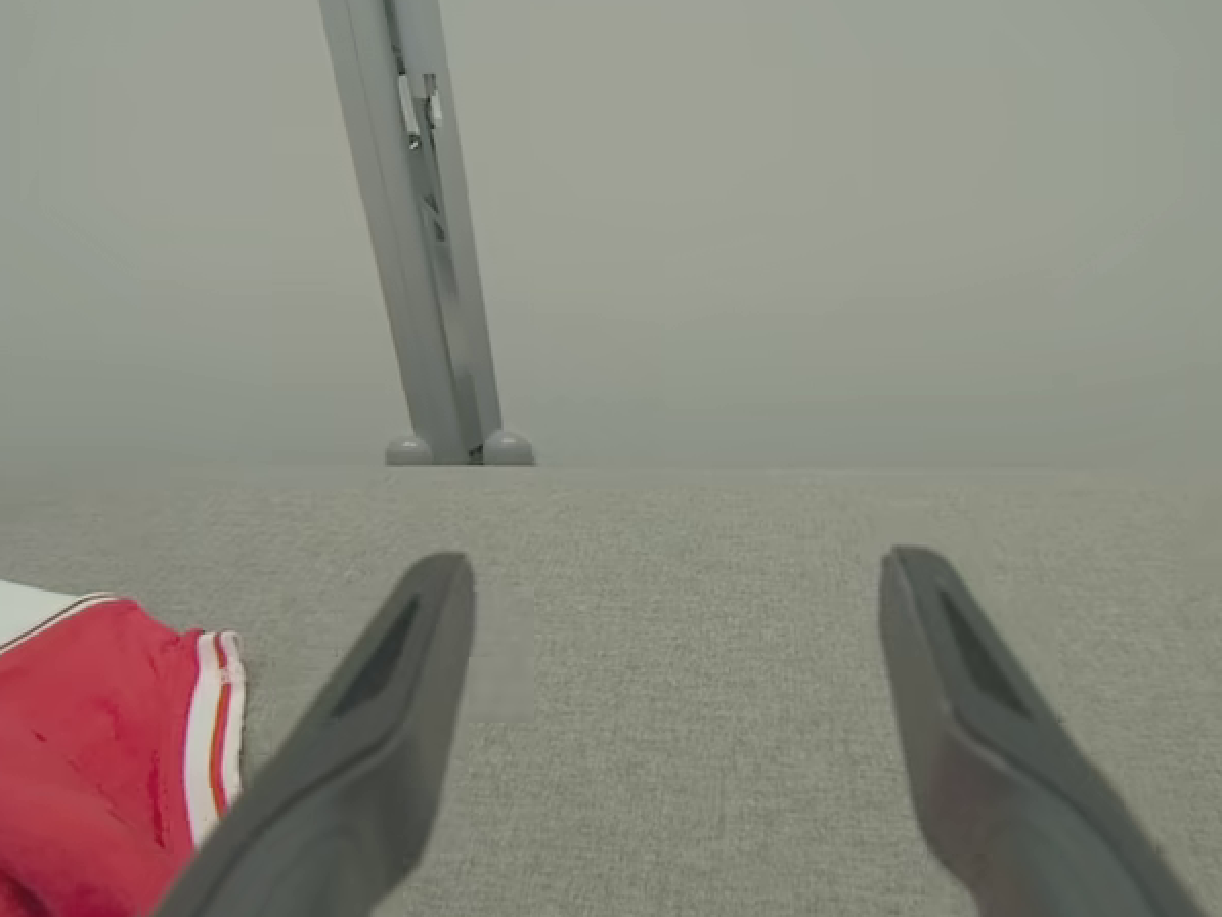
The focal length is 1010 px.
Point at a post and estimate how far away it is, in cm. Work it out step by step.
Pixel: (379, 86)
Endpoints: (336, 78), (447, 59)
Size in pixels = √((447 - 336)² + (78 - 59)²) = 113 px
Physical size ≈ 7.4 cm
Depth = focal length × physical size / size in pixels = 1010 × 7.4 / 113 = 66.1 cm
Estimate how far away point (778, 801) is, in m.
0.279
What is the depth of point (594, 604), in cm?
36.6
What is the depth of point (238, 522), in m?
0.437
